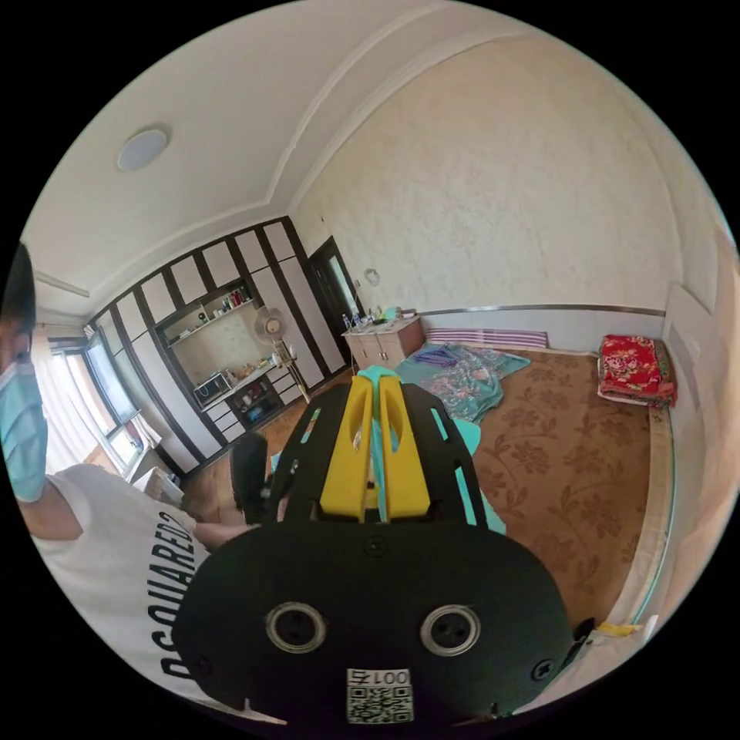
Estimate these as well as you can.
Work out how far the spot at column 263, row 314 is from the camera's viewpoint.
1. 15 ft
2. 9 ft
2
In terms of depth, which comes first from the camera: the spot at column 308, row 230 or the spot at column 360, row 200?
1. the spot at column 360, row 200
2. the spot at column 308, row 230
1
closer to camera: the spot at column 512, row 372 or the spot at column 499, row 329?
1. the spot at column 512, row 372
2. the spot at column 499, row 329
1
